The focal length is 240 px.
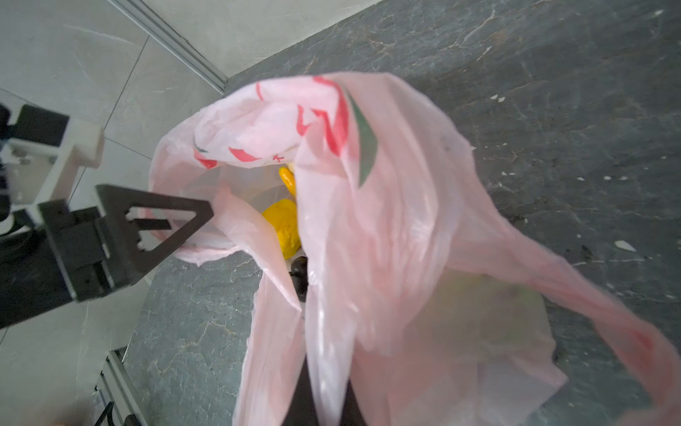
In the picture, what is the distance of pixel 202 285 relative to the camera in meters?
0.432

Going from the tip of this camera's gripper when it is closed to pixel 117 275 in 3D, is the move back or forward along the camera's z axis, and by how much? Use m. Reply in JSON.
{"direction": "forward", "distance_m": 0.073}

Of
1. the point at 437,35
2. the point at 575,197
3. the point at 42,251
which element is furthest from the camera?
the point at 437,35

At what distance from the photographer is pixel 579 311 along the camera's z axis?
0.531 ft

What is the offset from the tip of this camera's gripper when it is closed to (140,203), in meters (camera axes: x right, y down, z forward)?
(-0.144, -0.058, 0.093)

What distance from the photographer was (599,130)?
0.605ft

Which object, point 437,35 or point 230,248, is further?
point 437,35

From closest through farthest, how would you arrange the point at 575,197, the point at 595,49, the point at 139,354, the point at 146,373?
the point at 575,197 → the point at 595,49 → the point at 146,373 → the point at 139,354

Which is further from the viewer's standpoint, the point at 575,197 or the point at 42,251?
the point at 575,197

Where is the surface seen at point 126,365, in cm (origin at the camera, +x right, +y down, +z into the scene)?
(-42.1, 30.2, 50.4)

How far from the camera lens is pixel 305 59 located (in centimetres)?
46.6

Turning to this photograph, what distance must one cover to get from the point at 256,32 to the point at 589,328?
680 mm

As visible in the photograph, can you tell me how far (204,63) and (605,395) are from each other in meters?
0.887

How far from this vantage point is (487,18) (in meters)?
0.267

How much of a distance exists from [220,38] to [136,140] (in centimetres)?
31.3

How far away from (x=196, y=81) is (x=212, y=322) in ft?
2.067

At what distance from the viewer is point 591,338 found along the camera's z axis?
156 millimetres

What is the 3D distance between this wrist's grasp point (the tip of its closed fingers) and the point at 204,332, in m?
0.375

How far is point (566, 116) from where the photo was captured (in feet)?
0.652

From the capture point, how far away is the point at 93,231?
163 mm

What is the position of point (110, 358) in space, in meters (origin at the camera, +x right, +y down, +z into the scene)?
(-0.494, 0.313, 0.549)

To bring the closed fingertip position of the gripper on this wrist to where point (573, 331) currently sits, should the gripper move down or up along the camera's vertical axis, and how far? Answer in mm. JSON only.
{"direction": "down", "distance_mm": 24}

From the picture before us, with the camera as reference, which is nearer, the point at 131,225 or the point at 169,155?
the point at 131,225

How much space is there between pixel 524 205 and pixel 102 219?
322mm

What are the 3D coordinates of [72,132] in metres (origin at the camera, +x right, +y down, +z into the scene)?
(-0.204, -0.061, 0.192)

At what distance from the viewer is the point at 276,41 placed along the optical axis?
1.781ft

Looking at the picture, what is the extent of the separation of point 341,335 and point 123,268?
0.171m
